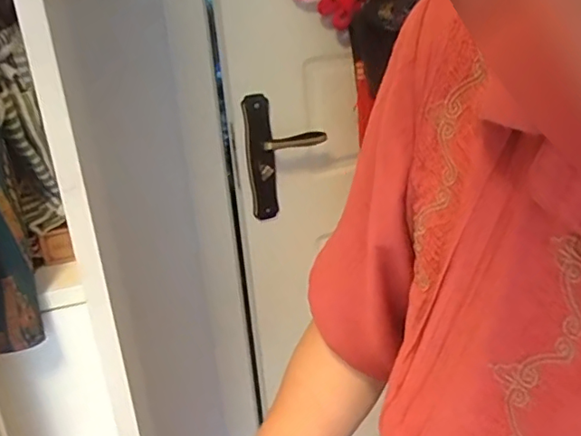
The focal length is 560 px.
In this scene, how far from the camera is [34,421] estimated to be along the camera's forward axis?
1.942ft

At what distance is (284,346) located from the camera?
1139mm

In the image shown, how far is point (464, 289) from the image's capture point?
25.7 centimetres

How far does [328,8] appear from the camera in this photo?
3.183 ft

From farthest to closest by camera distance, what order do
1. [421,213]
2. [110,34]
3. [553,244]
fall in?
[110,34], [421,213], [553,244]

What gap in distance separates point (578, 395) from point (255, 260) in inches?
34.15

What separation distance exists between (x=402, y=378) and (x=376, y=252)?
0.069 m

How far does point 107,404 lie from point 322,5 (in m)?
0.715

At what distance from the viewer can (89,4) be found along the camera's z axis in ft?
3.155

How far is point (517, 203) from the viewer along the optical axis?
9.21 inches

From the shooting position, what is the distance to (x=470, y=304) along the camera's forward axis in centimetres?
25.5

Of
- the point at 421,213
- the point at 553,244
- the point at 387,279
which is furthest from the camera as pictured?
the point at 387,279

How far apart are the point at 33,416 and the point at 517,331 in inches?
20.89

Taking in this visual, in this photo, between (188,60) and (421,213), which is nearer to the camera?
(421,213)

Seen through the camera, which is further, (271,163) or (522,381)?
(271,163)

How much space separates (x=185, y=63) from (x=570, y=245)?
3.304ft

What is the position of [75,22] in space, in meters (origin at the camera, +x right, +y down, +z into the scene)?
(-0.358, -0.326, 0.937)

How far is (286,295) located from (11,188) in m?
0.679

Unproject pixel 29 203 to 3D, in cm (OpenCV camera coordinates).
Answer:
(-27.6, -1.6, 59.6)

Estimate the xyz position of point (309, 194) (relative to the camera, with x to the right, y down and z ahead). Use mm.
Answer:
(35, -44, 1070)

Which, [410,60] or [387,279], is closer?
[410,60]

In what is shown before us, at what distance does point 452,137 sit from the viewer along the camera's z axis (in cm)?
26.5

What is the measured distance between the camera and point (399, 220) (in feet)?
0.977
